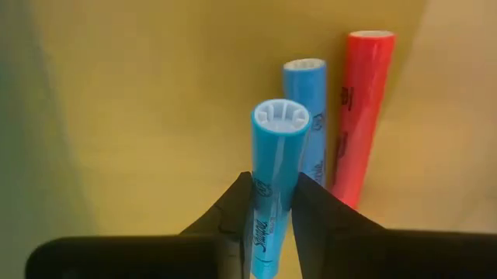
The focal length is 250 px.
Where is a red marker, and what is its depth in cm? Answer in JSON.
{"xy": [370, 43], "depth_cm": 9.7}
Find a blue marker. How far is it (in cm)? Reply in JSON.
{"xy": [282, 119], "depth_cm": 8.2}
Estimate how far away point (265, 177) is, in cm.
8.8
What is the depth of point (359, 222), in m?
0.064
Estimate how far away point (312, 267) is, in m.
0.075
